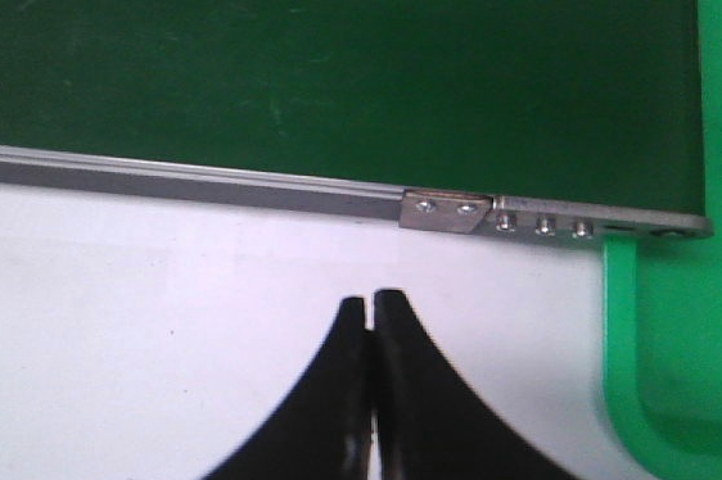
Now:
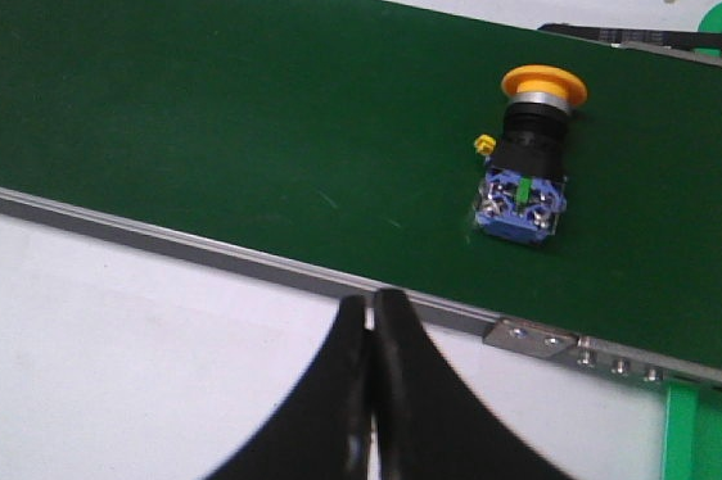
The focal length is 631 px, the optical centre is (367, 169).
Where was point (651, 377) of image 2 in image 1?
[581, 232]
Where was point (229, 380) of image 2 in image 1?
[115, 313]
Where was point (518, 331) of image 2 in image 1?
[425, 204]
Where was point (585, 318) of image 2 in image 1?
[498, 176]
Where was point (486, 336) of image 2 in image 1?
[400, 219]
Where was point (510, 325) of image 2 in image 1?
[415, 198]
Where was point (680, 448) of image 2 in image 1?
[621, 305]
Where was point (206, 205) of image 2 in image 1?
[29, 110]
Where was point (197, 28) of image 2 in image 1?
out of view
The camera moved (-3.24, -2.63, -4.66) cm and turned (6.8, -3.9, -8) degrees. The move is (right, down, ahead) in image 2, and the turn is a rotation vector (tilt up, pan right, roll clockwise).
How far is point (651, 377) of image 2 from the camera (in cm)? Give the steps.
In image 1: (581, 232)
Lens distortion: small
Without the rotation = (581, 232) rotated by (-6.8, 3.9, 8) degrees = (619, 345)
Disparity in x = 619 - 651 = -32 px
Pixels from centre = 619 - 367 = 252 px
Depth = (focal length * move right - pixels from centre * move ahead) / disparity = (631 * (-3.24) - 252 * (-4.66)) / (-32) = (-2044.44 - (-1174.32)) / (-32) = -870.12 / (-32) = 27.2 cm
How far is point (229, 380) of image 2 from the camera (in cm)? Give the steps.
In image 1: (115, 313)
Lens distortion: small
Without the rotation = (115, 313) rotated by (-6.8, 3.9, 8) degrees = (134, 355)
Disparity in x = 134 - 229 = -95 px
Pixels from centre = 134 - 367 = -233 px
Depth = (focal length * move right - pixels from centre * move ahead) / disparity = (631 * (-3.24) - (-233) * (-4.66)) / (-95) = (-2044.44 - 1085.78) / (-95) = -3130.22 / (-95) = 32.9 cm
